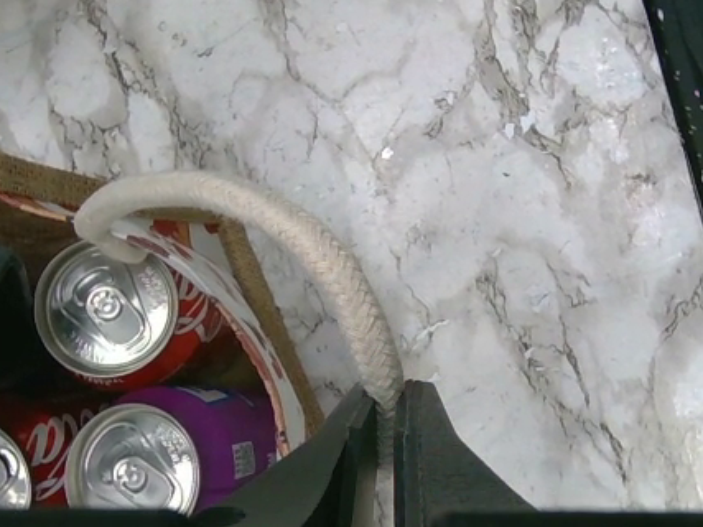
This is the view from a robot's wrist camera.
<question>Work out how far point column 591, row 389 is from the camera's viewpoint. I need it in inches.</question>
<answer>12.1</answer>
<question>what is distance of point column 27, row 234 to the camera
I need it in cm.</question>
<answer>27.3</answer>
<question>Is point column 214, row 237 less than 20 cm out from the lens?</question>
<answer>No.</answer>
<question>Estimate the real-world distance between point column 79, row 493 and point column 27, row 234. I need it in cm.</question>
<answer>10.4</answer>
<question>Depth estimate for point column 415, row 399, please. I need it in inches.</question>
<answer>5.0</answer>
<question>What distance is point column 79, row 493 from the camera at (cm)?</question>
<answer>24.7</answer>
